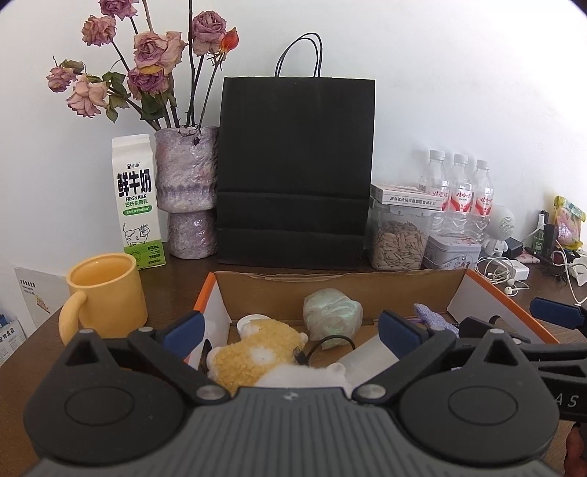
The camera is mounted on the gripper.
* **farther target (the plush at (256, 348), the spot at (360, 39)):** spot at (360, 39)
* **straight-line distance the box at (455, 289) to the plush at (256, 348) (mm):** 279
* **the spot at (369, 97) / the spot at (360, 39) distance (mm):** 194
